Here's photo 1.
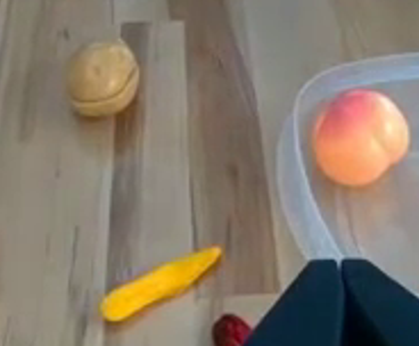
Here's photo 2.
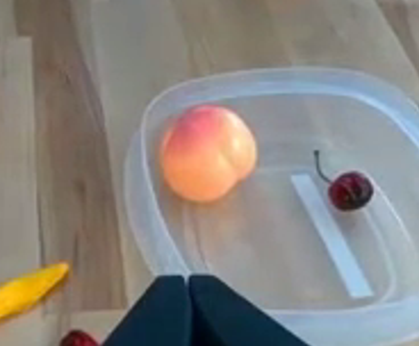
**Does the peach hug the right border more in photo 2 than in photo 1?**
no

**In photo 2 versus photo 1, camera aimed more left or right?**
right

